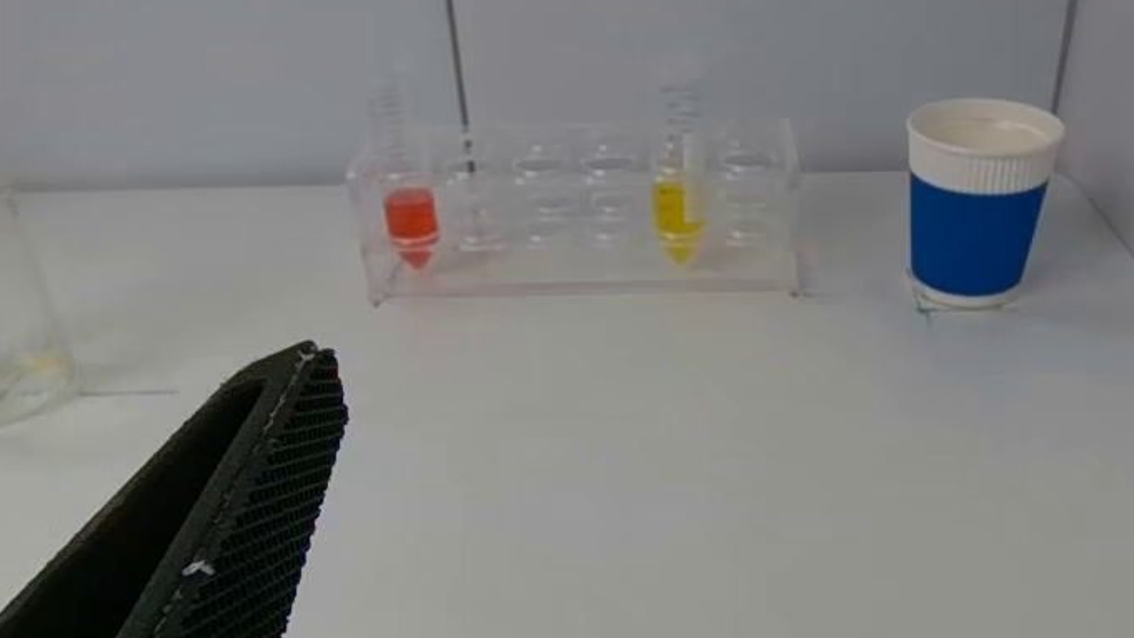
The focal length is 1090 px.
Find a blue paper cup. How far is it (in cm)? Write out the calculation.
Position in the image: (981, 137)
Opposite edges: (985, 100), (985, 305)
Apparent span = 305 - 100 = 205 px
True span ≈ 10.8 cm
Depth = focal length · true span / apparent span = 1090 · 10.8 / 205 = 57.4 cm
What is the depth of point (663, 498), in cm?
45.1
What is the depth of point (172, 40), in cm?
70.3
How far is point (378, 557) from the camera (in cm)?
42.6
